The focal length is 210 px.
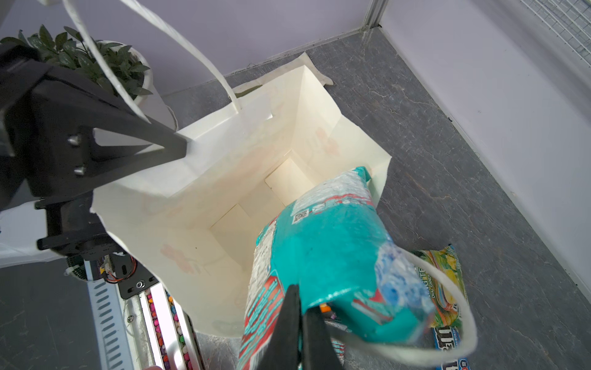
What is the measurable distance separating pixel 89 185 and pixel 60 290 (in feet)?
1.233

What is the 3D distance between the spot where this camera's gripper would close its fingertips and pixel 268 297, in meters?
0.015

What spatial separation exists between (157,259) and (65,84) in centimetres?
12.6

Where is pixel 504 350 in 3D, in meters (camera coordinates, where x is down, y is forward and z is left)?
(0.298, 0.381, -0.378)

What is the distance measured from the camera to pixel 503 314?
0.401 m

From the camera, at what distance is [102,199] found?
15.5 centimetres

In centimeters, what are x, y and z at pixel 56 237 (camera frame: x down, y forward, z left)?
(6.6, 24.3, 28.5)

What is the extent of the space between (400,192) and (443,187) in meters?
0.106

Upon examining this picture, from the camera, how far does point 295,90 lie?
0.209 metres

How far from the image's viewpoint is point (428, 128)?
1.729 feet

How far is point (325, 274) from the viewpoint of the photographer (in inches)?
3.21

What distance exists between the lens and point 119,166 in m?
0.150

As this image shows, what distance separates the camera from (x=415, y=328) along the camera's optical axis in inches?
2.81

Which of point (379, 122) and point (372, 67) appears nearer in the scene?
point (379, 122)

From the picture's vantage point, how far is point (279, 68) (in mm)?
545

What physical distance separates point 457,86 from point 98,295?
0.863 metres

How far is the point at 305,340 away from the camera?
2.55 inches

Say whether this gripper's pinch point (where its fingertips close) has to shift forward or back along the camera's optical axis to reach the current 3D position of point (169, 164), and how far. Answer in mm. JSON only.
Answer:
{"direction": "forward", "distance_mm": 86}

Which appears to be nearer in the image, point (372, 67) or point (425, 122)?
point (425, 122)

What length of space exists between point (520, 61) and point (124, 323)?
855 millimetres

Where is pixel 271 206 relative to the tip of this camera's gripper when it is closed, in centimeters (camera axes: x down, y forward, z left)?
(-0.1, 30.0, 5.2)

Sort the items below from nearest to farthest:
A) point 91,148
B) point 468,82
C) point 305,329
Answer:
1. point 305,329
2. point 91,148
3. point 468,82

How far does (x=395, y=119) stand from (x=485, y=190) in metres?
0.256

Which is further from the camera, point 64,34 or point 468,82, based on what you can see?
point 468,82

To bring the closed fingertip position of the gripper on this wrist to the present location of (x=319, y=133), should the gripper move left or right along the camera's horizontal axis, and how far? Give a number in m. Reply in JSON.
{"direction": "right", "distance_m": 0.024}

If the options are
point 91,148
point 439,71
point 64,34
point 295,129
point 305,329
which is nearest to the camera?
point 305,329

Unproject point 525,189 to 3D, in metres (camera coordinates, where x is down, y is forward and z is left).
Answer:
(0.024, 0.473, -0.518)
